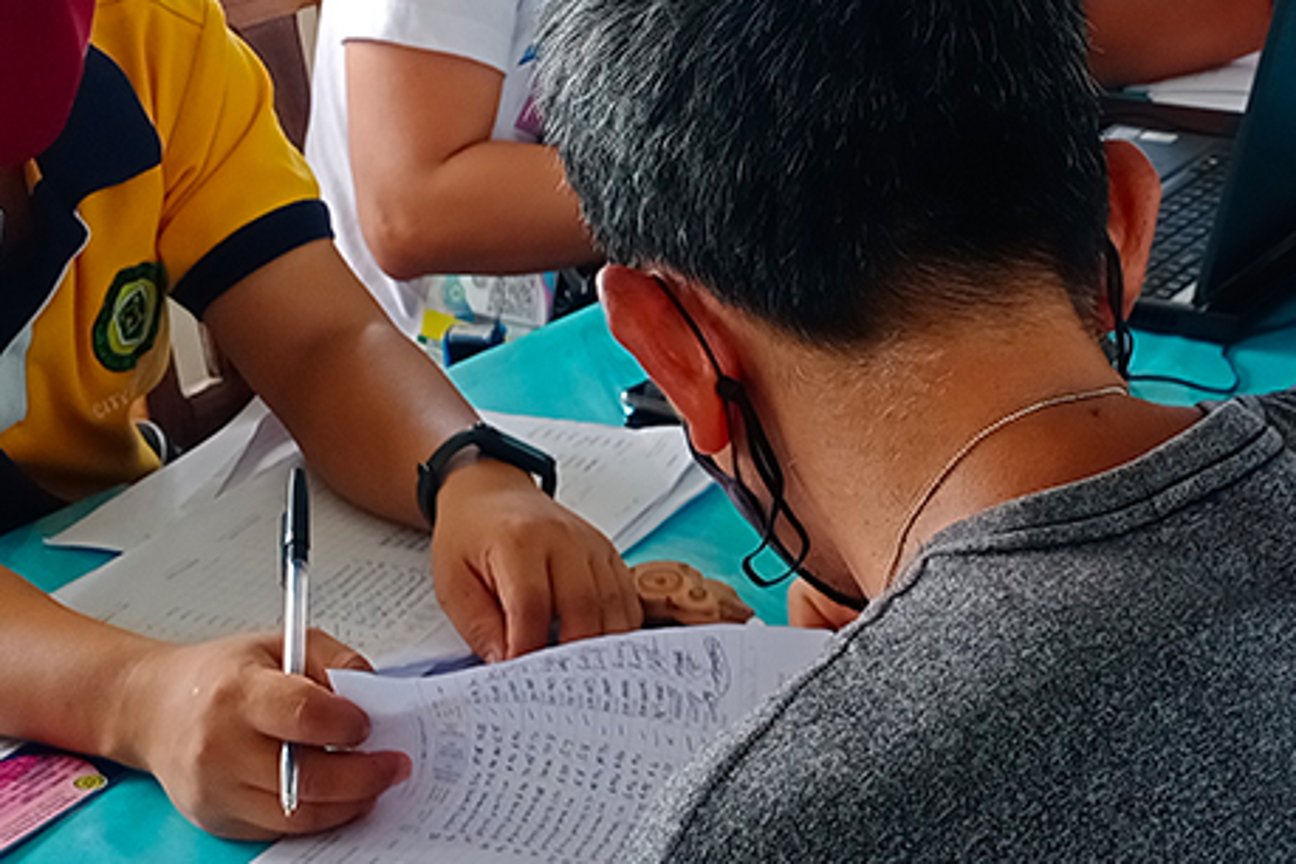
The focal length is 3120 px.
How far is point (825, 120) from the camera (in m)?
0.941
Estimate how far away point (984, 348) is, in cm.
95.1
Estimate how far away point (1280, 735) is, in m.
0.876
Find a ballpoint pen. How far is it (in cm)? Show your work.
Position in the image: (295, 614)
Endpoints: (289, 817), (297, 467)
Apparent span = √((297 − 289)² + (817 − 467)²) = 350 px
Actual span ≈ 14.0 cm
Distance from the camera = focal length × actual span / apparent span = 3120 × 14.0 / 350 = 124.8 cm
